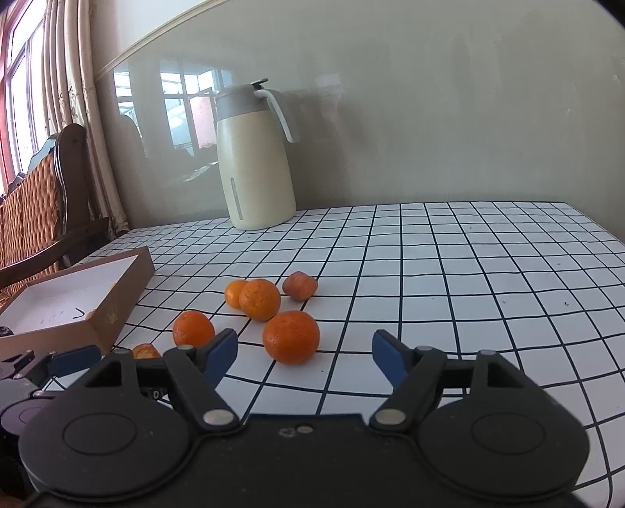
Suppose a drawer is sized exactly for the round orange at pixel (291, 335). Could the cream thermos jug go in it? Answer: No
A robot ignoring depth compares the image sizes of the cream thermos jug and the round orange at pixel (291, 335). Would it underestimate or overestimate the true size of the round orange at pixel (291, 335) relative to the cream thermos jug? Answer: Overestimate
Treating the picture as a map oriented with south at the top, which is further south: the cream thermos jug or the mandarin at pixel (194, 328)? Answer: The cream thermos jug
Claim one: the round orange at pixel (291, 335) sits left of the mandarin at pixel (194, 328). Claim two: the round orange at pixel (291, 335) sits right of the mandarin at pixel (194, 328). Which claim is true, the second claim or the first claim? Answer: The second claim
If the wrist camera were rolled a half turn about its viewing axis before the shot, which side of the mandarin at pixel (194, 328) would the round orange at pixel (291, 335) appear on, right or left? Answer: Left
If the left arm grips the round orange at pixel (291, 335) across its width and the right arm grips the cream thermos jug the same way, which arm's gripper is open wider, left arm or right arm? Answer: Right arm
